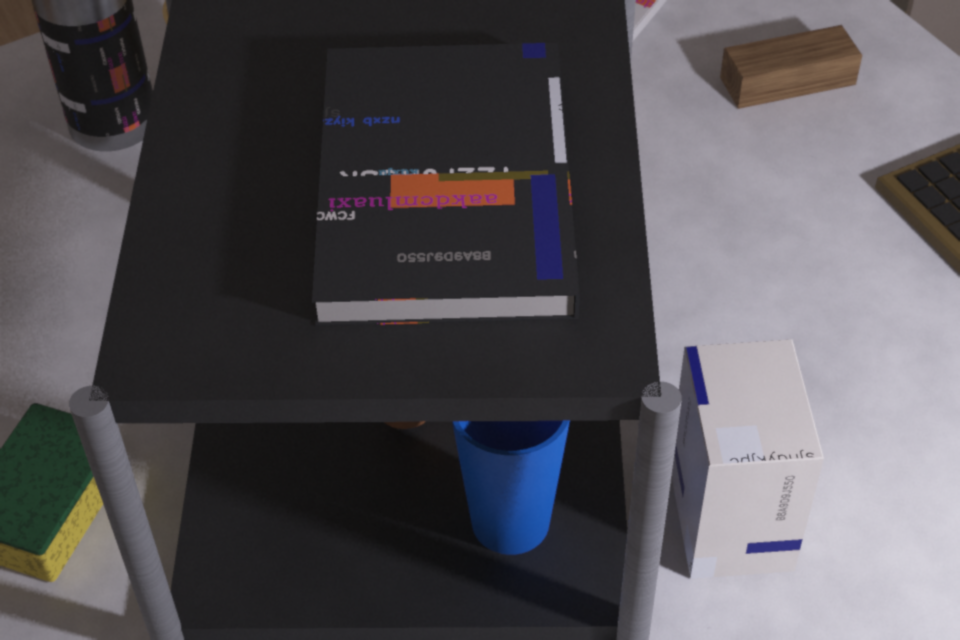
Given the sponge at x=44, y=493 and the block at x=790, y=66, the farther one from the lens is the block.
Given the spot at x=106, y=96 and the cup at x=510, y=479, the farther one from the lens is the spot at x=106, y=96.
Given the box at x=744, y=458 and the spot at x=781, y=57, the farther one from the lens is the spot at x=781, y=57.
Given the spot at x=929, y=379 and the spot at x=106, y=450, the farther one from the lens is the spot at x=929, y=379.
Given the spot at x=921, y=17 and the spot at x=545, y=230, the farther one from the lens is the spot at x=921, y=17.
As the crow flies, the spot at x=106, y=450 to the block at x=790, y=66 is 65.2 cm.
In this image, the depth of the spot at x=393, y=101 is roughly 84.2 cm.
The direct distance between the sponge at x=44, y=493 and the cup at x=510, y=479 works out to 28.9 cm.
